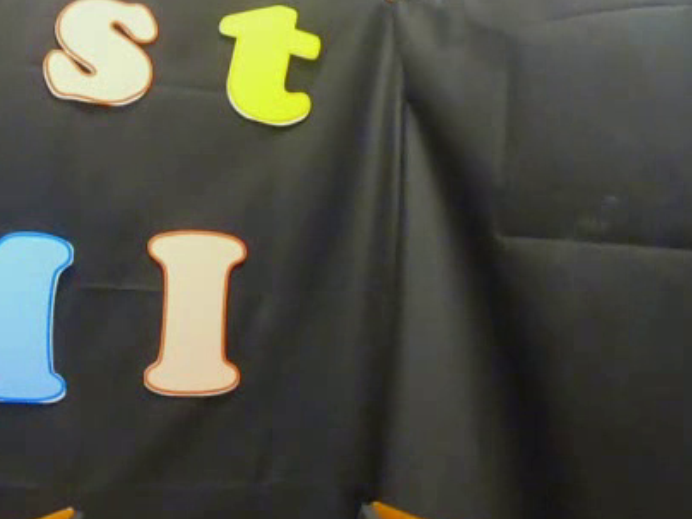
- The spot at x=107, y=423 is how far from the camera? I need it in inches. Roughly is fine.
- 27 in.
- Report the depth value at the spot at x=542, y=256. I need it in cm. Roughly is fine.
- 78 cm.
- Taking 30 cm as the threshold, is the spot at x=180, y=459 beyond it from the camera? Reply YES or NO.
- YES.
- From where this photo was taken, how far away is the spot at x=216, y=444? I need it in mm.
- 754 mm.
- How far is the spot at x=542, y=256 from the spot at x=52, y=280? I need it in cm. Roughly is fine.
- 71 cm.
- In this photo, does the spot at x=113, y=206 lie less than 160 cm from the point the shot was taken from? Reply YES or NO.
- YES.
